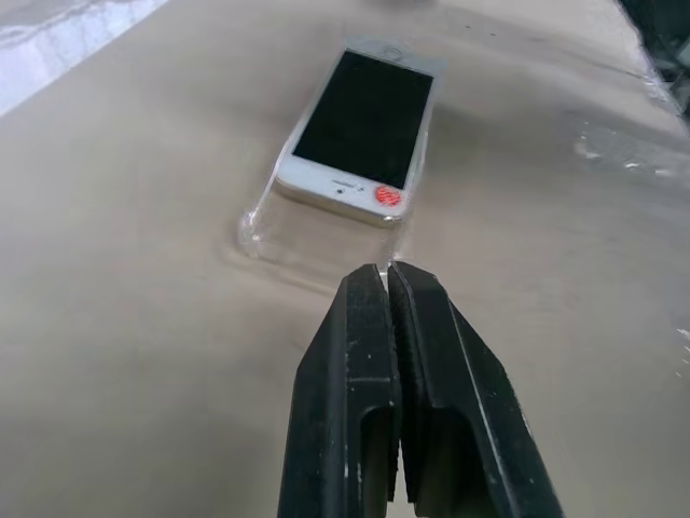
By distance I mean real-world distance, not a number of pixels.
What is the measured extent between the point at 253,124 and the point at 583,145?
17.5 centimetres

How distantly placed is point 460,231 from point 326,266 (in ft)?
0.186

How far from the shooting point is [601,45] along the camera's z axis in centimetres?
34.2

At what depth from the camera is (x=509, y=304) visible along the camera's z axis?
14.6 centimetres

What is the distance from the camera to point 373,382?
0.060 metres

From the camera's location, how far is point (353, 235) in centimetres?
15.4

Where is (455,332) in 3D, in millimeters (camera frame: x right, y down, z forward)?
(18, 12, 68)

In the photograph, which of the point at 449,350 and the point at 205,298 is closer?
the point at 449,350

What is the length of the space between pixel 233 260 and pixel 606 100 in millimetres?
267

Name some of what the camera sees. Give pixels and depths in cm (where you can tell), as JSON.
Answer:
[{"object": "case", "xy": [265, 221], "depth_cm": 15.1}, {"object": "phone", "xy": [361, 134]}, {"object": "table", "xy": [129, 324], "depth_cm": 11.5}]

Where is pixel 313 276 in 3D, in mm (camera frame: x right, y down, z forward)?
(-10, 5, 139)

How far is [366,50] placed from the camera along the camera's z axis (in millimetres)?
230

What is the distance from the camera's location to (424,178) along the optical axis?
0.587ft

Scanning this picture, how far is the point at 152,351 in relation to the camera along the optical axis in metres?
0.111

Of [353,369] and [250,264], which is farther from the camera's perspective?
[250,264]

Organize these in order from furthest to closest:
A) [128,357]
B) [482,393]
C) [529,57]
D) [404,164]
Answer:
[529,57], [404,164], [128,357], [482,393]

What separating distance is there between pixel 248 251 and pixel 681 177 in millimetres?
236

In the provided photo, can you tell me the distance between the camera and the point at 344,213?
0.157 m
